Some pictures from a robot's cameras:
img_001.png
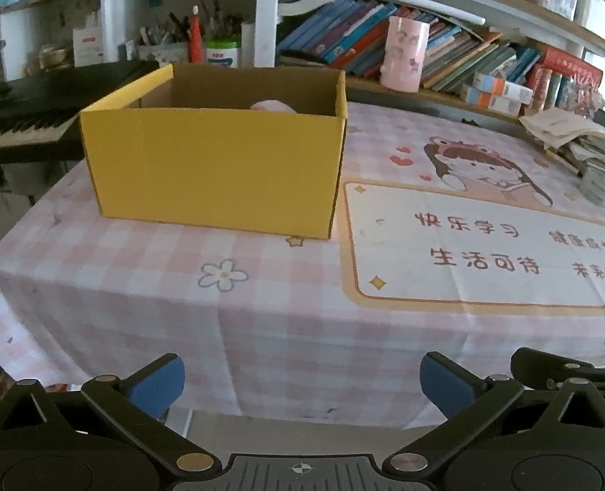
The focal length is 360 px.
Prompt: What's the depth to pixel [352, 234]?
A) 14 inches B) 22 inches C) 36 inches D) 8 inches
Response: A) 14 inches

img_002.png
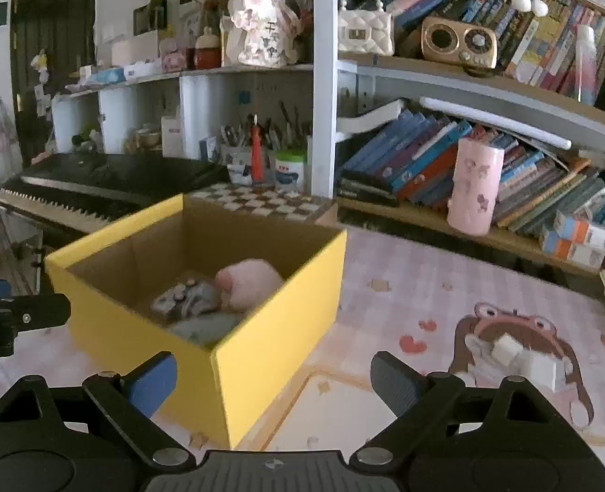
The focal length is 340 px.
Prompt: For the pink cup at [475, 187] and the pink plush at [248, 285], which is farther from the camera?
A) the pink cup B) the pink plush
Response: A) the pink cup

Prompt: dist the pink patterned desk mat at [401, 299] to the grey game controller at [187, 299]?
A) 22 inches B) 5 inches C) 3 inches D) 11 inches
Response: D) 11 inches

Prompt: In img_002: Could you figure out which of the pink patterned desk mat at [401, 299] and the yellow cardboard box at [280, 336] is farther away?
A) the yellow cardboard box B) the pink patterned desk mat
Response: B) the pink patterned desk mat

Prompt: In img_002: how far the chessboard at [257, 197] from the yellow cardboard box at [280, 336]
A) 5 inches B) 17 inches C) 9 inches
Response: B) 17 inches

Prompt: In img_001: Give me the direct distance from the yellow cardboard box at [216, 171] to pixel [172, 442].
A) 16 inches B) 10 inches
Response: B) 10 inches

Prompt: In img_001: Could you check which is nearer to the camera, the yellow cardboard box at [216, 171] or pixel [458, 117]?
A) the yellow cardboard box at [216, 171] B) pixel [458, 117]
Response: A) the yellow cardboard box at [216, 171]

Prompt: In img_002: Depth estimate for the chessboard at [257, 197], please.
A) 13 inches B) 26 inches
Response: B) 26 inches

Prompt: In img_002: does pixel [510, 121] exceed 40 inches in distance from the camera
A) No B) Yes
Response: A) No

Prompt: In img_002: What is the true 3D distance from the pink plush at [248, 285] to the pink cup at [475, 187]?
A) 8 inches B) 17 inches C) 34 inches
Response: B) 17 inches

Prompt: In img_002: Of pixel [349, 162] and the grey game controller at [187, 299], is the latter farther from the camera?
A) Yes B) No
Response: B) No

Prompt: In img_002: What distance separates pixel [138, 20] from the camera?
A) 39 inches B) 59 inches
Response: A) 39 inches

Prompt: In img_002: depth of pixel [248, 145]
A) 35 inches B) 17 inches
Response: A) 35 inches

